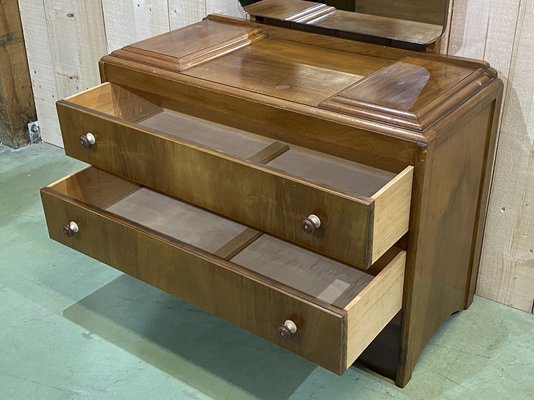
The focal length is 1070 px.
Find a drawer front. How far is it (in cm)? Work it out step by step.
Location: (241, 187)
Endpoints: (61, 127), (400, 235)
Size in the image = sqrt((400 - 61)^2 + (235 - 127)^2) = 356 px
Actual size: about 91.6 cm
Depth = focal length * actual size / size in the image = 1070 * 91.6 / 356 = 275.3 cm
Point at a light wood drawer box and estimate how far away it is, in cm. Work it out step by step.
Location: (227, 266)
Endpoints: (41, 194), (383, 326)
Size in the image = sqrt((383 - 41)^2 + (326 - 194)^2) = 367 px
Actual size: about 100.4 cm
Depth = focal length * actual size / size in the image = 1070 * 100.4 / 367 = 292.7 cm
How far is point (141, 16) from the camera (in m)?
3.851
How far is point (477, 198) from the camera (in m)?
3.146
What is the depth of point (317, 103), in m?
2.805
